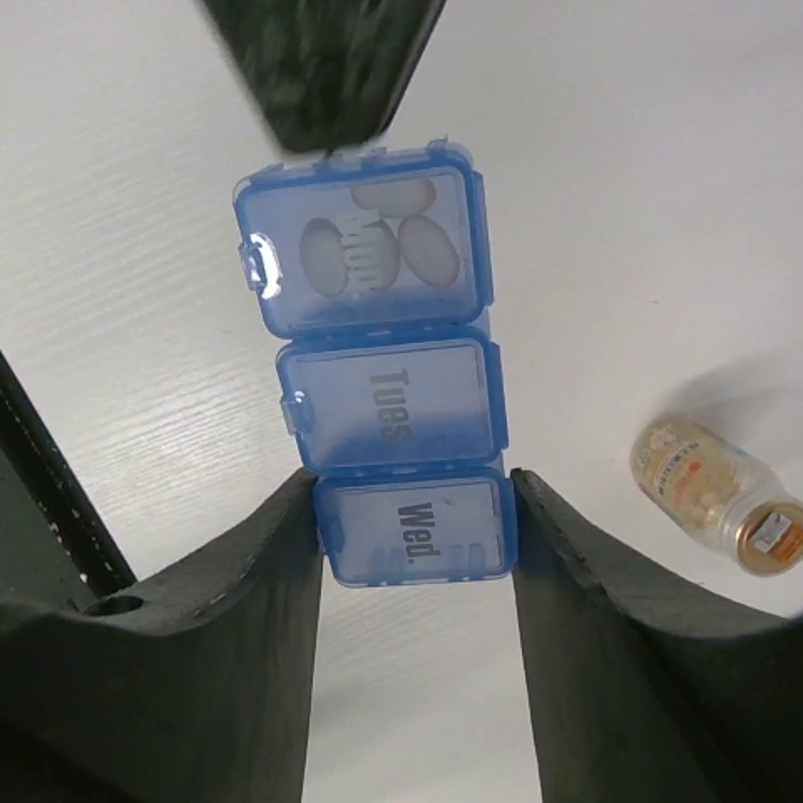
Question: side-to-side offset of the blue pill box near (385,405) from fingertips
(Unit: cm) Tell me briefly.
Answer: Probably 0.6 centimetres left.

Question: Need depth of the blue pill box near (385,405) from the camera. (Unit: cm) Tell me briefly.
Answer: Approximately 11.8 centimetres.

